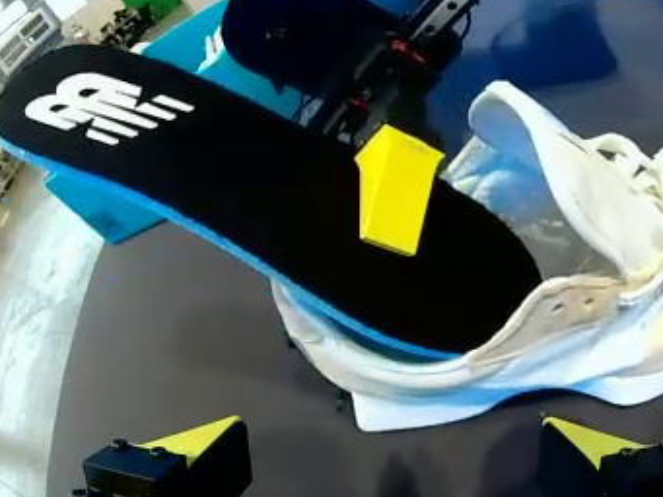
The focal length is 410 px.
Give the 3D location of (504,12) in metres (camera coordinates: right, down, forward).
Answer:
(0.219, -0.324, 0.452)

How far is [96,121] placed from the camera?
0.353 feet

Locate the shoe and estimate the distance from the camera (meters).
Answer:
[613, 280], 0.123 meters

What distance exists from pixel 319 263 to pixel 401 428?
0.471ft

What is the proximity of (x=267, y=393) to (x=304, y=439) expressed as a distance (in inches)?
1.87

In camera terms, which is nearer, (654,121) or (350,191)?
(350,191)

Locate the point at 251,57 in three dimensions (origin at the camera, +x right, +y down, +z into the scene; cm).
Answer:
(-4.3, -9.7, 19.2)

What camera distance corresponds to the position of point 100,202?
45.8cm

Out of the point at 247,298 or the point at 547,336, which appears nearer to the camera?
the point at 547,336

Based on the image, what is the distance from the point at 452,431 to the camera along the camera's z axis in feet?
0.682

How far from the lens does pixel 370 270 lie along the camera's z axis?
0.131 metres

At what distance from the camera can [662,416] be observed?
6.01 inches

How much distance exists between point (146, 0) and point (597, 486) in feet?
23.880

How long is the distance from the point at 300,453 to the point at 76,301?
8.448 ft

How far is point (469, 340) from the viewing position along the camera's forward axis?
13.7 cm

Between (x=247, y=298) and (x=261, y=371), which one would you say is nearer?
(x=261, y=371)

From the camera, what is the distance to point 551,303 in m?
0.124

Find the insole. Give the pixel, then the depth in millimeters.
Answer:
[226, 175], 122 millimeters

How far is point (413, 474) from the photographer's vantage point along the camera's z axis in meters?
0.203
